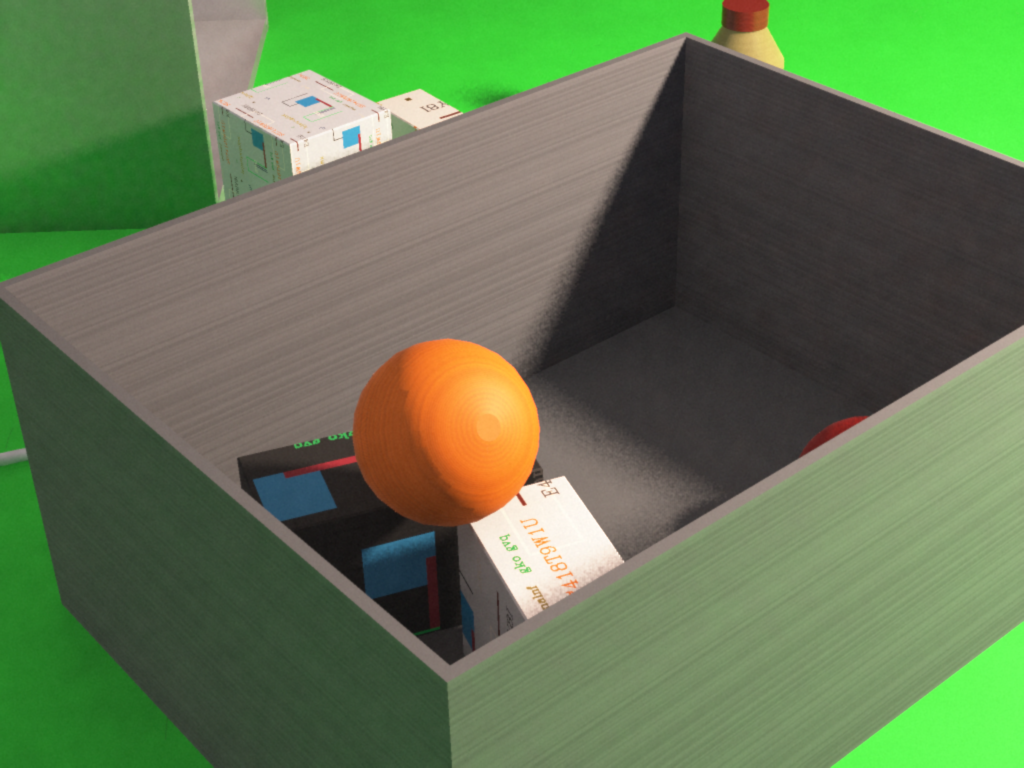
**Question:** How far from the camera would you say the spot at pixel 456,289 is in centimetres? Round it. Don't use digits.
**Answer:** eighty-two centimetres

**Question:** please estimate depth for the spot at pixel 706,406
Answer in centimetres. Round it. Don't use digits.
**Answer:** eighty-six centimetres

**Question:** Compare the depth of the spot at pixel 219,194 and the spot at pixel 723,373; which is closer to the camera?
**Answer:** the spot at pixel 723,373

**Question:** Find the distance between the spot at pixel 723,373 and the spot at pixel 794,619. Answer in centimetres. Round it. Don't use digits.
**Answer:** thirty-two centimetres

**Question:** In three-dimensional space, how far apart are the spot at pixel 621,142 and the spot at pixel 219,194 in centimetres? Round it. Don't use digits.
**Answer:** thirty-two centimetres

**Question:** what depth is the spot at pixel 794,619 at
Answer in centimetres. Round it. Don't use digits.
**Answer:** fifty-eight centimetres

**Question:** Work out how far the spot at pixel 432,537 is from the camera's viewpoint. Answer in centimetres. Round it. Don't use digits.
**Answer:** sixty-nine centimetres

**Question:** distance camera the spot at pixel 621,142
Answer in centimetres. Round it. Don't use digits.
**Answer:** eighty-six centimetres

